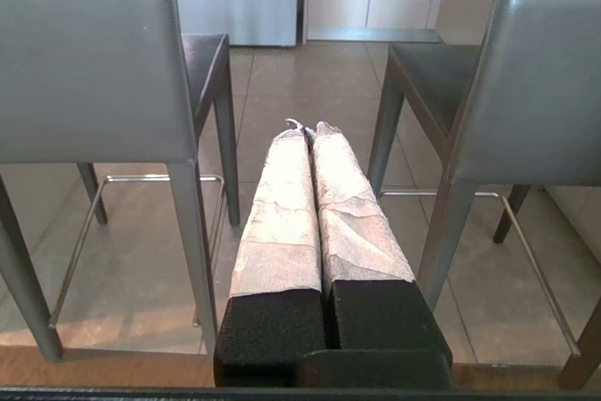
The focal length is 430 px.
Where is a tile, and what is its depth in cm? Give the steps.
Position in the image: (313, 70)
Edge pixels: (252, 68), (373, 70)
Size in pixels = sqrt((373 - 252)**2 + (70 - 68)**2) = 121 px
Physical size ~ 60.4 cm
Depth = focal length * physical size / size in pixels = 430 * 60.4 / 121 = 214.6 cm
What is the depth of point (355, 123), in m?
1.769
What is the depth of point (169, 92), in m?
0.553
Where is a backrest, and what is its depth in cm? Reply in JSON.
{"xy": [579, 108], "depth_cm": 52.3}
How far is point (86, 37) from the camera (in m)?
0.505
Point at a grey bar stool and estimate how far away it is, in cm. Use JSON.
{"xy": [51, 73], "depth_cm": 53.2}
